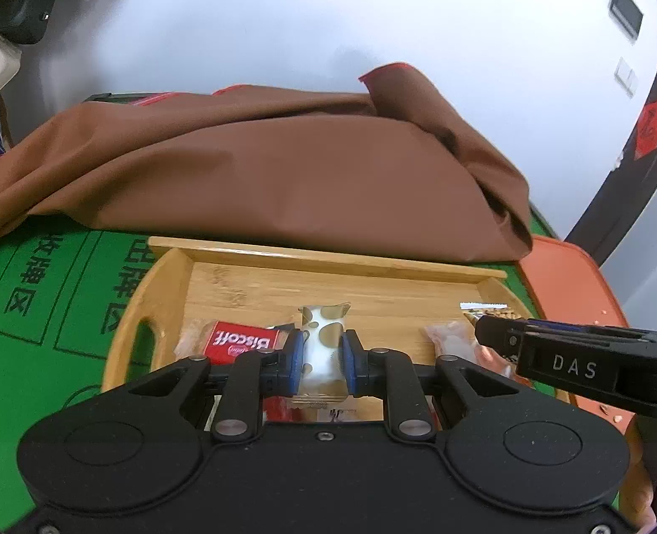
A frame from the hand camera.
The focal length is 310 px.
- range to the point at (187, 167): 0.256 m
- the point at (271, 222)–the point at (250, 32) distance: 0.574 m
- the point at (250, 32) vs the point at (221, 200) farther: the point at (250, 32)
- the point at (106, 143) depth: 0.225 m
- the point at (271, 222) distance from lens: 0.282 m
